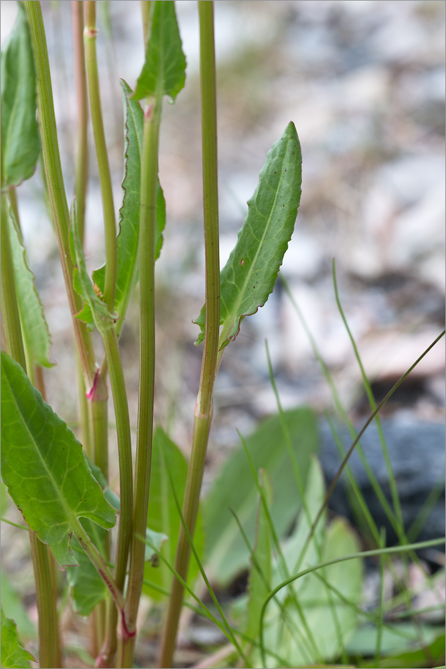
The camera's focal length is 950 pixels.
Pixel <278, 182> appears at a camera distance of 19.6cm.
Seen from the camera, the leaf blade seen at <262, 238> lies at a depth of 19.7cm.
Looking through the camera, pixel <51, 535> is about 19.9cm away.
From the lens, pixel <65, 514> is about 19.9cm away.
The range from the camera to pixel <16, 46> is 16.6cm.
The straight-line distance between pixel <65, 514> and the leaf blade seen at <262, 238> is 7.1cm.
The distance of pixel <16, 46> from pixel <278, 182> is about 5.9cm.
